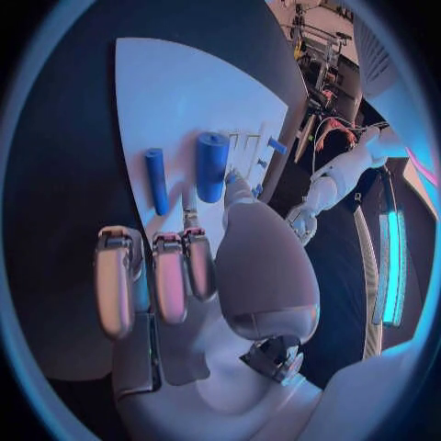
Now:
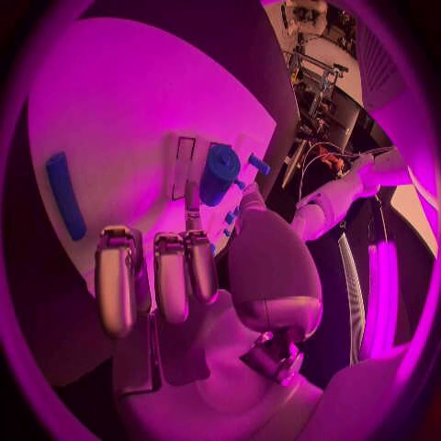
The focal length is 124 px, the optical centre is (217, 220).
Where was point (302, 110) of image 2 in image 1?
[310, 87]
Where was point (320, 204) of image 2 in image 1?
[332, 176]
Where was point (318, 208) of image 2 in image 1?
[331, 180]
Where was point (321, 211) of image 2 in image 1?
[333, 184]
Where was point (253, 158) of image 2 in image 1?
[271, 140]
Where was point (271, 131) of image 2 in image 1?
[283, 114]
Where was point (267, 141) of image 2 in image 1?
[281, 123]
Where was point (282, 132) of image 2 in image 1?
[293, 112]
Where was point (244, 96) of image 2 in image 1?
[264, 94]
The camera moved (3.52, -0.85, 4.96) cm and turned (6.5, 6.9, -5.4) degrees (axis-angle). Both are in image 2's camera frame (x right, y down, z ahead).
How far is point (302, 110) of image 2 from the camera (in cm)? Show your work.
Match in image 1: (310, 87)
Lens distortion: too large to triangulate
Depth by eye: about 40.0 cm
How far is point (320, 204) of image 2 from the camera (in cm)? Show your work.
Match in image 1: (332, 176)
Lens distortion: too large to triangulate
Depth by eye: about 30.8 cm
